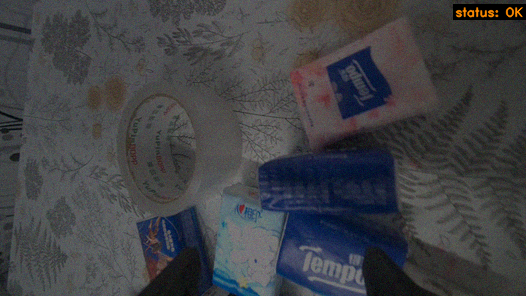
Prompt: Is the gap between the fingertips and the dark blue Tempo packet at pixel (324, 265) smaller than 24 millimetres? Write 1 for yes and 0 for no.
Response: 0

